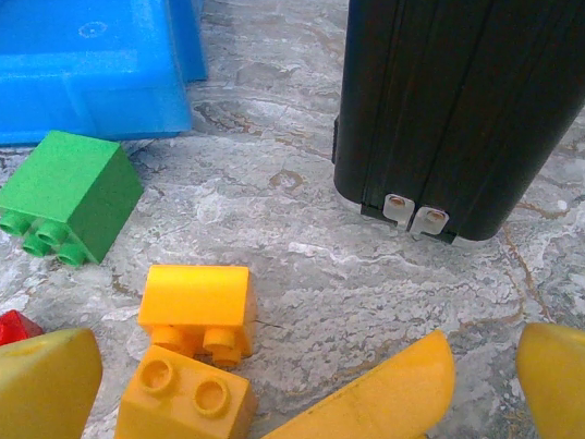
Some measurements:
Which way should the camera pan to bring the green brick at (x=63, y=191) to the centre of the view, left or right?
Left
If the camera were level and pointing due south, would the green brick at (x=63, y=191) be toward the west or east?
East
